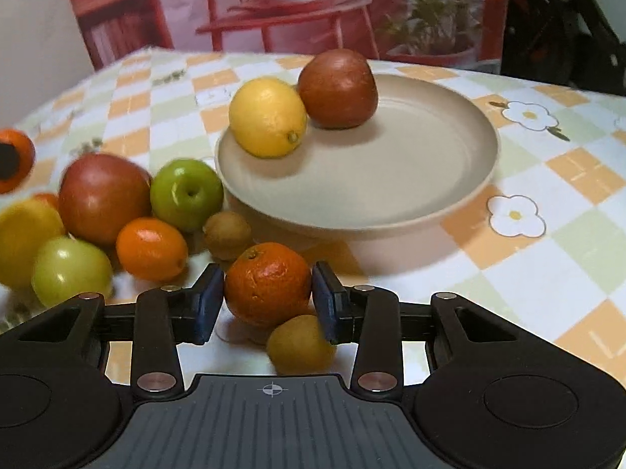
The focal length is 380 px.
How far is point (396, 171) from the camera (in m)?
0.241
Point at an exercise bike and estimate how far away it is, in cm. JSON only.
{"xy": [546, 47], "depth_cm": 90.1}
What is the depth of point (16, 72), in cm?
103.0
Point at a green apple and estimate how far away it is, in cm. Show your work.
Position in the image: (185, 189)
Edge pixels: (159, 218), (211, 169)
Span in the image = √((211 − 159)² + (218 − 169)²) = 71 px
True span ≈ 4.2 cm
Distance from the camera = focal length × true span / span in the image = 380 × 4.2 / 71 = 22.5 cm
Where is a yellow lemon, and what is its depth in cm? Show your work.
Position in the image: (266, 110)
Edge pixels: (267, 77), (267, 157)
Span in the image = 157 − 77 = 80 px
True span ≈ 5.7 cm
Distance from the camera = focal length × true span / span in the image = 380 × 5.7 / 80 = 27.1 cm
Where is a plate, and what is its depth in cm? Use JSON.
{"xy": [392, 174], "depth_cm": 23.9}
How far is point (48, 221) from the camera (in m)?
0.201
